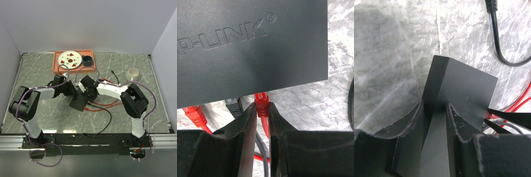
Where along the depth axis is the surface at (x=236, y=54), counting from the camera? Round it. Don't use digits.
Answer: Four inches
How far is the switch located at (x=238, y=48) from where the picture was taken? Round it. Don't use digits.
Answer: Four inches
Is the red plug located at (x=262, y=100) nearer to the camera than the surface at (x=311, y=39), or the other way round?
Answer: The surface at (x=311, y=39)
